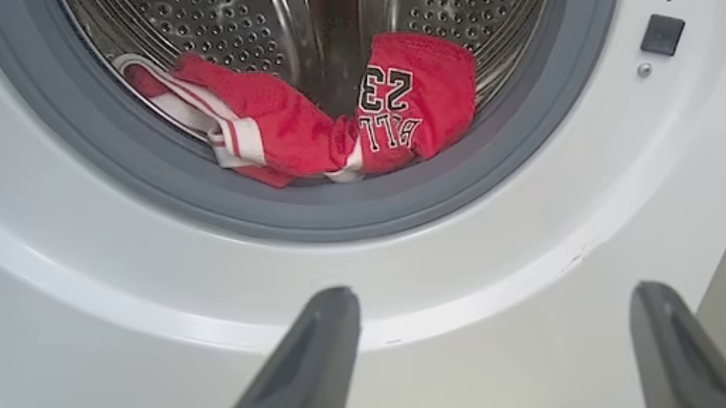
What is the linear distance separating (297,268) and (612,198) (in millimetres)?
216

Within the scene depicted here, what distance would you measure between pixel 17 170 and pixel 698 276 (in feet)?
1.446

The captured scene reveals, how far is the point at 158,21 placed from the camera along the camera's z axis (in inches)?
30.72

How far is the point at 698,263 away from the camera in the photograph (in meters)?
0.457

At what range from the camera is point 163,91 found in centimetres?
52.2

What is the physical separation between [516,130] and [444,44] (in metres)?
0.106

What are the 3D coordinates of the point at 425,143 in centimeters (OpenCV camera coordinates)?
(4.4, -4.1, 48.0)

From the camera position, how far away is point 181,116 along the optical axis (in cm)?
50.7

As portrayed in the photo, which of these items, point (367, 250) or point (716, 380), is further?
point (367, 250)

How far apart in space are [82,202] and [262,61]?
15.05 inches

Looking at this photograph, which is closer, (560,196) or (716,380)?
(716,380)

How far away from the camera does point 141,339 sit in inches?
18.60

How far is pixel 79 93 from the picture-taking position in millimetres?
412

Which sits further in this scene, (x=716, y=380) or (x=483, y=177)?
(x=483, y=177)

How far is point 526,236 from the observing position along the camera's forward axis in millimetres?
462

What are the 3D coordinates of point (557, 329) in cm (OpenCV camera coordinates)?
(14.1, 9.3, 48.3)

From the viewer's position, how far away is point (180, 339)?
47.4cm

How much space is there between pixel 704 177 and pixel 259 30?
514 millimetres

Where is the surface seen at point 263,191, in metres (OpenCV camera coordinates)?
(-0.061, -0.007, 0.462)

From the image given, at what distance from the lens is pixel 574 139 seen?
429mm

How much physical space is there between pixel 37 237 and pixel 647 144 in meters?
0.383
